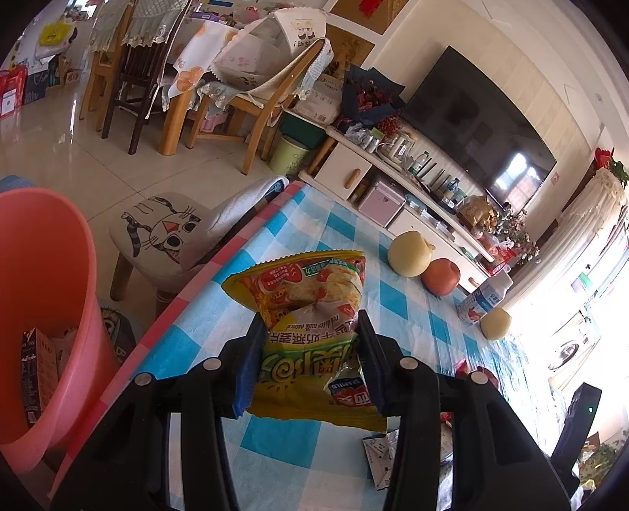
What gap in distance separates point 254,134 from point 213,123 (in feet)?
1.628

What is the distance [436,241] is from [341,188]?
0.713 m

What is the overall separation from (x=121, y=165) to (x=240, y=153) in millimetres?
822

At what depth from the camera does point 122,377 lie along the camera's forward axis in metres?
0.104

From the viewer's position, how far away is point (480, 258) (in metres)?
1.478

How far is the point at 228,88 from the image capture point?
1026 millimetres

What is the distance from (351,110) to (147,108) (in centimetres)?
114.1

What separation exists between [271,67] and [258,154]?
0.704 m

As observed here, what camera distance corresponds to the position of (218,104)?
41.91 inches

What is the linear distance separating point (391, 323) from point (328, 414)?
24.2cm

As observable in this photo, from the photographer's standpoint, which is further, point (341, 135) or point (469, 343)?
point (341, 135)

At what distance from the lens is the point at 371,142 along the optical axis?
49.90 inches

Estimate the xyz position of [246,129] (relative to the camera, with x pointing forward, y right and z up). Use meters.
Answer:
(1.637, -0.522, 0.968)

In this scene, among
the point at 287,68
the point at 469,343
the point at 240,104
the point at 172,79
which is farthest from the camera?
the point at 240,104

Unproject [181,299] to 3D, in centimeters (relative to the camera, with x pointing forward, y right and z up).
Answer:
(17.7, -11.0, -3.7)

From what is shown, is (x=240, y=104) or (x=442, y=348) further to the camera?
(x=240, y=104)

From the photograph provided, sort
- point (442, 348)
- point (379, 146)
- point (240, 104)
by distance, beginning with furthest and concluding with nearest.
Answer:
point (379, 146)
point (240, 104)
point (442, 348)

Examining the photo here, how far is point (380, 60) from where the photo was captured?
1.195 m

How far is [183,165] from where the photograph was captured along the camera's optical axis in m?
1.105

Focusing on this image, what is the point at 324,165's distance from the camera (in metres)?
1.397

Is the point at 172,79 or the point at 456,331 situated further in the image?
the point at 172,79

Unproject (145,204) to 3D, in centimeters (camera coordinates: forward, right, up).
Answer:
(46.2, -39.8, 12.1)

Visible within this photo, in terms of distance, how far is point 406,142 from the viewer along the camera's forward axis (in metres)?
1.299
